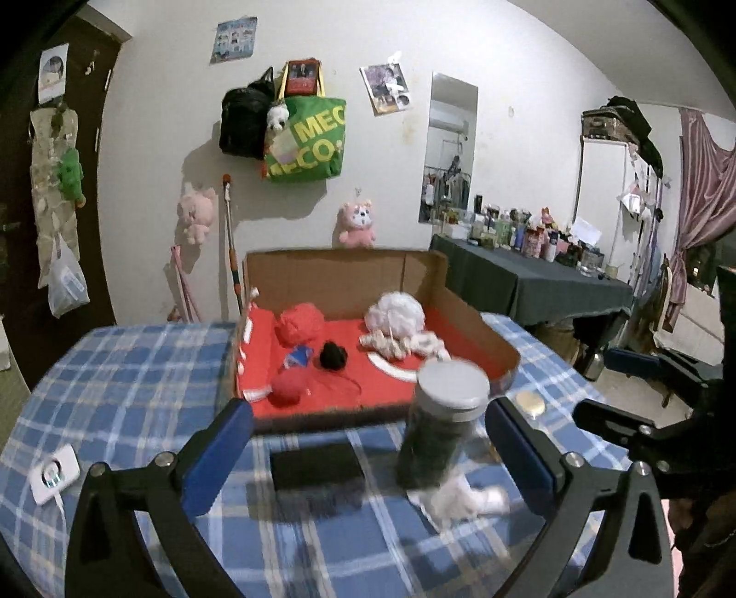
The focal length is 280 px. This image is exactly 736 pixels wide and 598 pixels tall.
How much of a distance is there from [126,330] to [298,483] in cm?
51.7

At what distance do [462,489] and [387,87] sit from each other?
4.996 ft

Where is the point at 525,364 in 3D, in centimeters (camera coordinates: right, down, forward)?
(27.8, 8.0, 44.0)

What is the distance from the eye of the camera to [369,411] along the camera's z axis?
0.288 meters

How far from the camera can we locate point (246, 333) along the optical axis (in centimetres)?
39.0

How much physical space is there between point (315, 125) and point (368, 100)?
1.244 feet

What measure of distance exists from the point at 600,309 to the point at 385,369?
1416 mm

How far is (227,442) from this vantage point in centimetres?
8.4

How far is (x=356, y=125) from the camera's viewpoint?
110.2 centimetres

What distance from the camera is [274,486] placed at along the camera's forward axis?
167 millimetres

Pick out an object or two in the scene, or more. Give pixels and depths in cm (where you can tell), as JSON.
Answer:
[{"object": "phone", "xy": [315, 465], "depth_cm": 19.0}, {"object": "loofah", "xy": [396, 311], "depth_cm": 47.3}, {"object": "table", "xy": [138, 368], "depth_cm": 33.1}, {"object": "pouch", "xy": [298, 357], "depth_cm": 36.7}, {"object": "tag", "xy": [54, 474]}, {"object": "mesh ball", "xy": [301, 322]}]

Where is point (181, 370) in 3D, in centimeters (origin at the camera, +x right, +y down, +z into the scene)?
(-28.0, 7.6, 34.9)

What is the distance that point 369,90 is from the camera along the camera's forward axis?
1.025 m

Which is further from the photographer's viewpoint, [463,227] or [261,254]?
[463,227]

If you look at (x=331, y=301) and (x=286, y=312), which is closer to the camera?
(x=286, y=312)

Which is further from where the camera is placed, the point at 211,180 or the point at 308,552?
the point at 211,180

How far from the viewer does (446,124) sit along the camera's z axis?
1182 mm

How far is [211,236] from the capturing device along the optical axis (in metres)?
1.156
